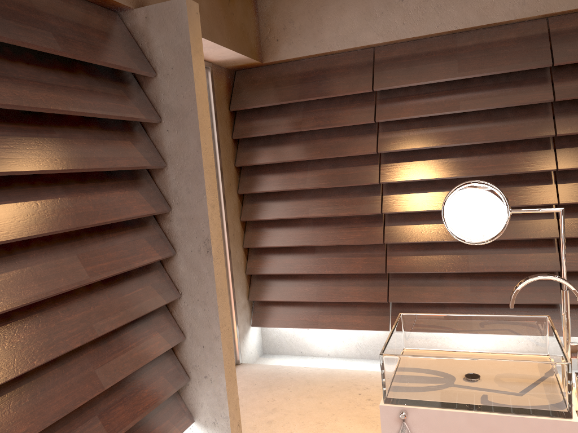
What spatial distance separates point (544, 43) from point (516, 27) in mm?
199

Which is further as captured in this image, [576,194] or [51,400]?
[576,194]

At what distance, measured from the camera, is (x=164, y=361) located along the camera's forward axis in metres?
2.15

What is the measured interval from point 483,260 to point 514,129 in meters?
0.77

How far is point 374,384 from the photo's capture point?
289 centimetres

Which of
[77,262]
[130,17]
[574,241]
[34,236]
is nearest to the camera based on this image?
[34,236]

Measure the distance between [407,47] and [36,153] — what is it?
232 centimetres

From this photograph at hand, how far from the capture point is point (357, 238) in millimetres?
3211

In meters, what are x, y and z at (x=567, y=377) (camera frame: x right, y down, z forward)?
(0.59, 0.34, 1.07)

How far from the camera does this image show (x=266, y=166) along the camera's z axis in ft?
11.3

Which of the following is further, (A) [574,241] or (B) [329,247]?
(B) [329,247]

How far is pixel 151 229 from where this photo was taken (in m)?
2.11

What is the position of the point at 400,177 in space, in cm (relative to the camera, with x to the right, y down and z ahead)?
(68, -24, 306)

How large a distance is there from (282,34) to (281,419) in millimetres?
2354

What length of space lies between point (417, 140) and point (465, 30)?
69cm

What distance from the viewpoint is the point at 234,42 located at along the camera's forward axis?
9.75ft

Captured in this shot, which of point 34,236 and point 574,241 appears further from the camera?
point 574,241

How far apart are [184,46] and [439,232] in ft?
6.06

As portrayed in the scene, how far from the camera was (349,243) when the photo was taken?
3.22 meters

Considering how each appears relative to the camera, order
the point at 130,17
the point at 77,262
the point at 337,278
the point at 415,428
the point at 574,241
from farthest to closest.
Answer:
the point at 337,278
the point at 574,241
the point at 130,17
the point at 77,262
the point at 415,428

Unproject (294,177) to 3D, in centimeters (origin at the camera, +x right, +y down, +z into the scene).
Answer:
(4, -26, 334)

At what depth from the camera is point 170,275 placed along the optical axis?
2193 millimetres

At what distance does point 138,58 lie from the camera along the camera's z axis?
203cm
